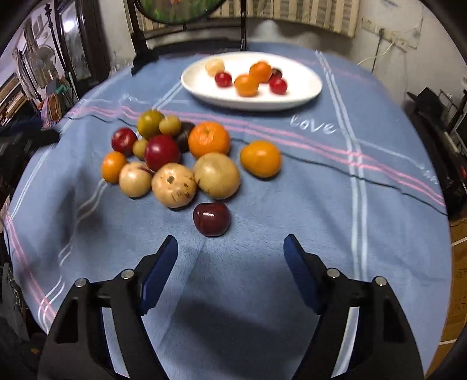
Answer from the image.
To grasp the glossy dark-red plum, the gripper must open about 3 cm.
The glossy dark-red plum appears at a camera distance of 15 cm.
